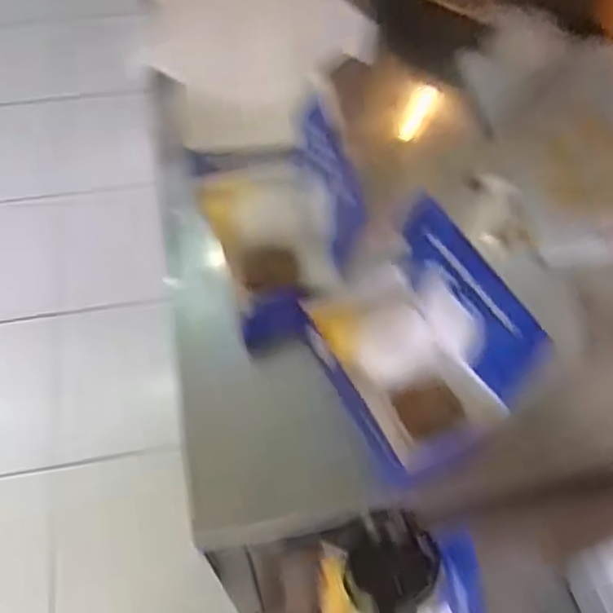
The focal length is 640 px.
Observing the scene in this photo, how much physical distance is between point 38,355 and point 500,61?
1.45 m

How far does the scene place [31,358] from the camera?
181.3 cm

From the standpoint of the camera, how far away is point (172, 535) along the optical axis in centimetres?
149.7

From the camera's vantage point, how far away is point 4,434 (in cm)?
192.4

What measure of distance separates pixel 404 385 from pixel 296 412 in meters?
0.13

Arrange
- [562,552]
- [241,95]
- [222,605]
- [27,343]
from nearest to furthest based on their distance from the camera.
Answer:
1. [562,552]
2. [241,95]
3. [222,605]
4. [27,343]

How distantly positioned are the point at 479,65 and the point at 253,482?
25.94 inches

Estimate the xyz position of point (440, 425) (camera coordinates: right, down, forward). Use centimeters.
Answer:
(12.5, 11.0, 59.4)

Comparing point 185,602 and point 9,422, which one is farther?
point 9,422

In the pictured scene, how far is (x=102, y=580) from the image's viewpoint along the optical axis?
146.8 centimetres

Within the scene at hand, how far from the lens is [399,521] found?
383mm

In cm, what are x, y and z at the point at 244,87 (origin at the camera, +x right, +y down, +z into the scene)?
(-9.1, -32.0, 93.4)

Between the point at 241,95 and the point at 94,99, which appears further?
the point at 94,99

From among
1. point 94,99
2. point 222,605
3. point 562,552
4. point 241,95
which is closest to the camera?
point 562,552

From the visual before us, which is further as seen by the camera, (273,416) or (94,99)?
(94,99)

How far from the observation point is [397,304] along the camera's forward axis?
616mm

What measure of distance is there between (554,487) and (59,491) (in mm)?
1174

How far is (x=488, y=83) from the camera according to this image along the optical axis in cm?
93.2

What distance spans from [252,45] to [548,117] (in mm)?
449

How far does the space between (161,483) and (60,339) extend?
54.5cm

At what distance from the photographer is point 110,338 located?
181.6 cm

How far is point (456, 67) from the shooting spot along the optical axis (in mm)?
911

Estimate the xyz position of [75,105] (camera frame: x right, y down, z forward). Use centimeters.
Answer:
(-79.2, -68.8, 219.0)
